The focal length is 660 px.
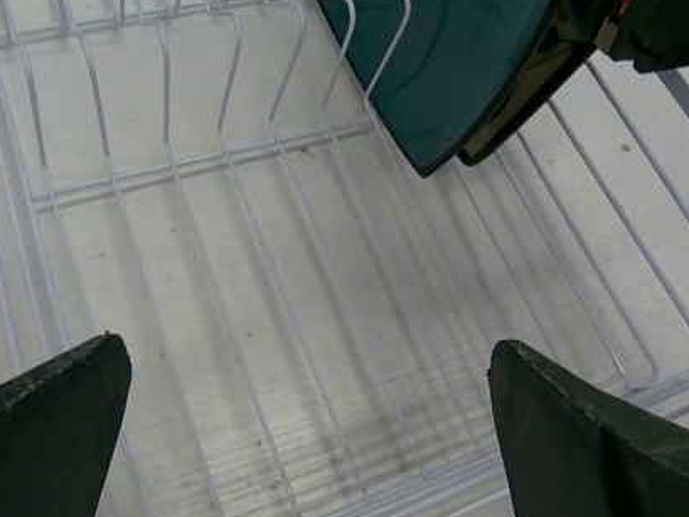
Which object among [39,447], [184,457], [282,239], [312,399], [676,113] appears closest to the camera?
[39,447]

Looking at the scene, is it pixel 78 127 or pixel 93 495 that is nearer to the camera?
pixel 93 495

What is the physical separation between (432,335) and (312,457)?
0.292 feet

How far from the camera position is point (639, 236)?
0.398 metres

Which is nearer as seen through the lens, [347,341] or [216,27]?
[347,341]

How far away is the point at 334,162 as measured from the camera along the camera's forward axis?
379mm

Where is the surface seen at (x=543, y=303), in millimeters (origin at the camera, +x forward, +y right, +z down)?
(367, 110, 25)

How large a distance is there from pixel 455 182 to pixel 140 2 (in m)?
0.217

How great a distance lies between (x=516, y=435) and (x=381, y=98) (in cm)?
27.5

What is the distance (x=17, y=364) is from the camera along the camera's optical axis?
0.964 ft

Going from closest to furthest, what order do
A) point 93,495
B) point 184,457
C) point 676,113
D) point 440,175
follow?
1. point 93,495
2. point 184,457
3. point 440,175
4. point 676,113

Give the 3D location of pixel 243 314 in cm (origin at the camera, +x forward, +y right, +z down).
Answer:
(33.1, -5.1, 2.8)

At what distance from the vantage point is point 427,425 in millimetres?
325

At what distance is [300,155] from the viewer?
0.377 metres

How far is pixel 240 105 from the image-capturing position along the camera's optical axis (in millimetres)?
384

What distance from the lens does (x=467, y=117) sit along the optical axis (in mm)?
317

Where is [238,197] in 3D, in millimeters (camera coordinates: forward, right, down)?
(358, -57, -33)

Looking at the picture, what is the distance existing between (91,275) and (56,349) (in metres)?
0.040

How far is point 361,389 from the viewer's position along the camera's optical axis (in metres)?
0.327

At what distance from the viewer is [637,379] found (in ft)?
1.178

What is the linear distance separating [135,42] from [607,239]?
30.1cm

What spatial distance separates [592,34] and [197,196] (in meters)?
0.215
